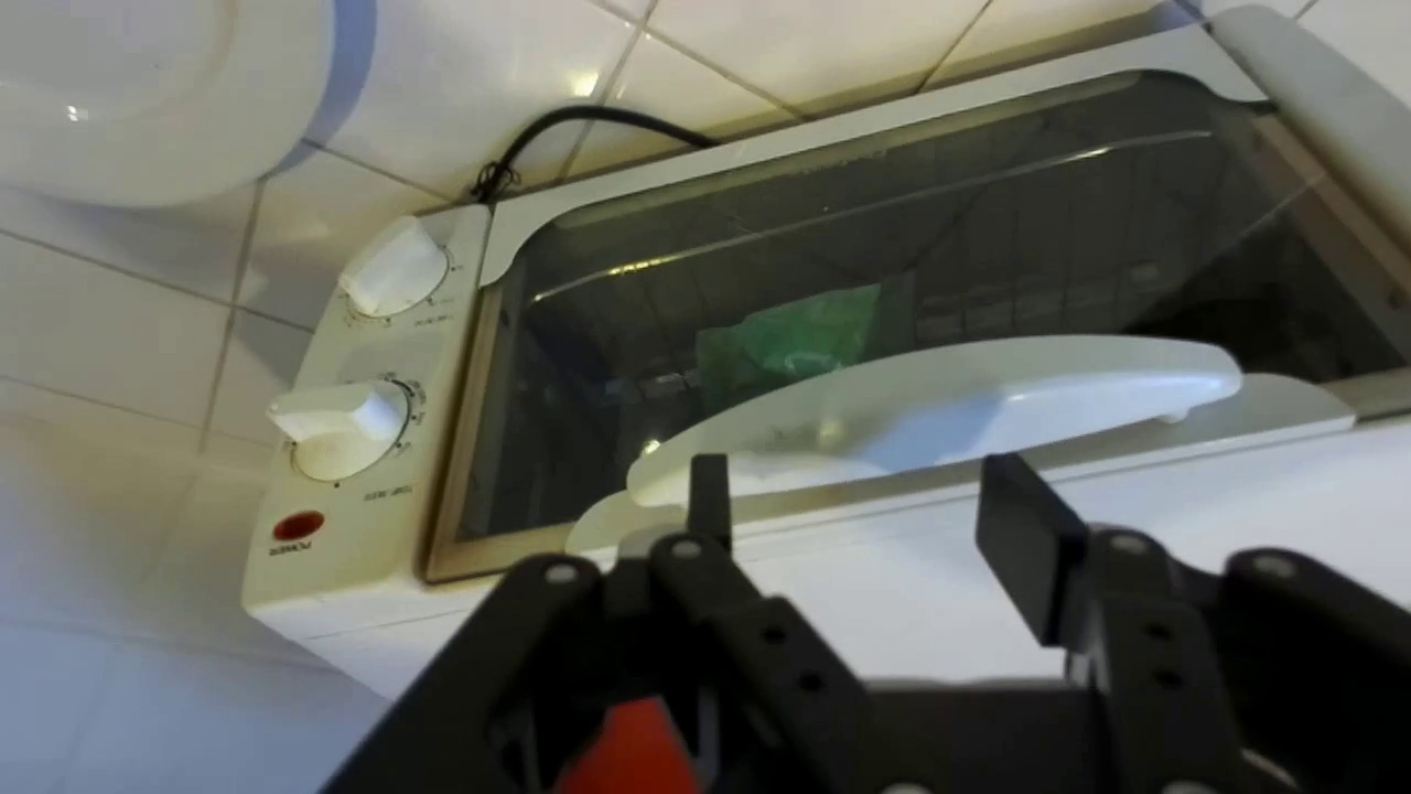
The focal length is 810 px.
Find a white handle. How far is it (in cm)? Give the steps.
Location: (938, 401)
Edges: (637, 460), (1231, 356)
Size in the image = √((1231 - 637)² + (460 - 356)²) = 603 px
Physical size ≈ 14.3 cm
Depth = focal length · physical size / size in the image = 810 · 14.3 / 603 = 19.2 cm
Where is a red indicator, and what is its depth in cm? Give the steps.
Location: (297, 525)
Edges: (272, 535), (325, 517)
Size in the image = √((325 - 272)² + (535 - 517)²) = 56 px
Physical size ≈ 1.7 cm
Depth = focal length · physical size / size in the image = 810 · 1.7 / 56 = 24.6 cm
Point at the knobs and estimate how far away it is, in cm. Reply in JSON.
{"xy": [341, 427], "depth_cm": 24.9}
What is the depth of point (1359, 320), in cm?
22.1
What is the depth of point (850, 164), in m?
0.300
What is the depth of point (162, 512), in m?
0.468
